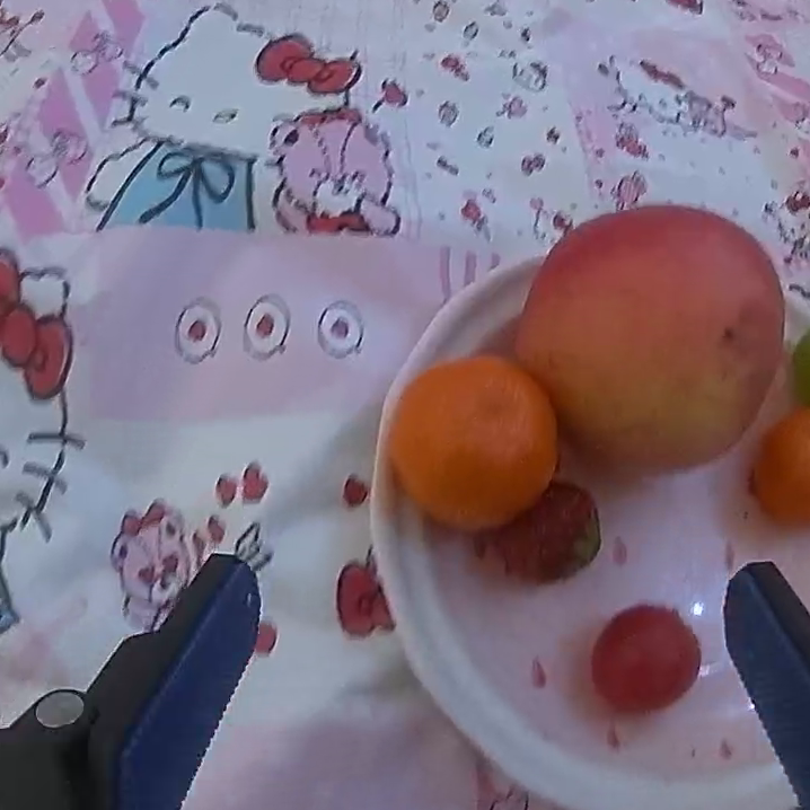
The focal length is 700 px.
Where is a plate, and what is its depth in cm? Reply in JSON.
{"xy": [500, 649], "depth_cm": 18.9}
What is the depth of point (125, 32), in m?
0.23
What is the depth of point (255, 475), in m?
0.19
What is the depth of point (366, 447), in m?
0.20
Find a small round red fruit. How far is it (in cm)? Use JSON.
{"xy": [644, 654], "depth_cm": 18.0}
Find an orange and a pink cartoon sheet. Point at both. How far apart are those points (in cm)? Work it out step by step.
Orange: at (475, 436), depth ≈ 16.9 cm
Pink cartoon sheet: at (62, 298), depth ≈ 17.9 cm
Difference across the image ≈ 13.0 cm
Depth difference = 17.9 - 16.9 = 1.0 cm
Distance = √(difference across the image² + depth difference²) = √(13.0² + 1.0²) = 13.0 cm
